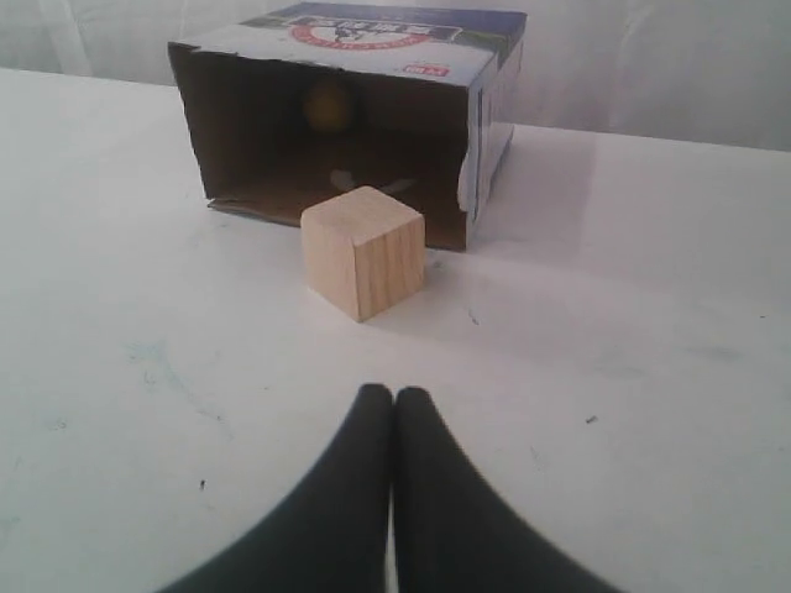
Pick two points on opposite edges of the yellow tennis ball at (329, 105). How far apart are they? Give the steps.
True size ≈ 5.3 cm
Edge pixels: (303, 105), (352, 105)
Apparent size = 352 - 303 = 49 px
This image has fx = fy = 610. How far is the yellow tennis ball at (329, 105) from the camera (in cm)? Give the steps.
Depth = focal length × true size / apparent size = 610 × 5.3 / 49 = 66.0 cm
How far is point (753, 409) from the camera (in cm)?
33.8
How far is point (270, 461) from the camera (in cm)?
31.4
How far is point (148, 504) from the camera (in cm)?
29.6
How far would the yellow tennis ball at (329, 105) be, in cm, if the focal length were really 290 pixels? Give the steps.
Depth = focal length × true size / apparent size = 290 × 5.3 / 49 = 31.4 cm
